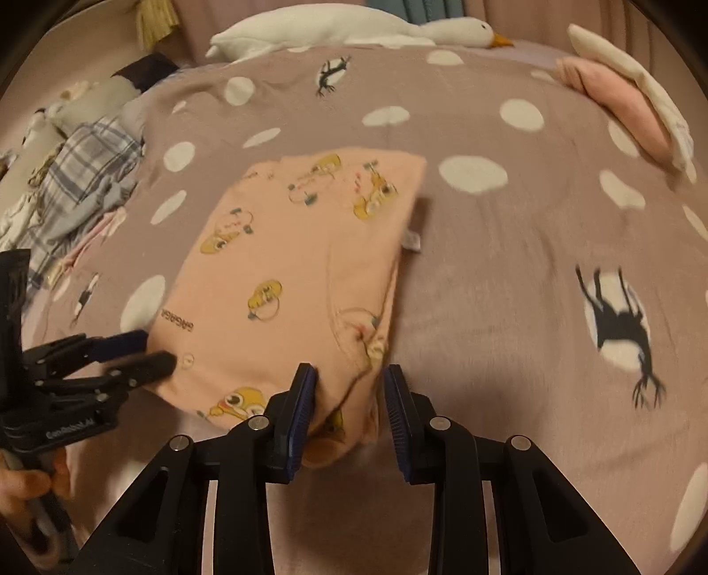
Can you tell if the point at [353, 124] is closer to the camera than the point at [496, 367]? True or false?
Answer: False.
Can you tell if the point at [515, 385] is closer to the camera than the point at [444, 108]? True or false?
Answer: True.
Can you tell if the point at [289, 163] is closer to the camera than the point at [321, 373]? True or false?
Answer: False.
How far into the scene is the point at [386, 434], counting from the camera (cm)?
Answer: 11.7
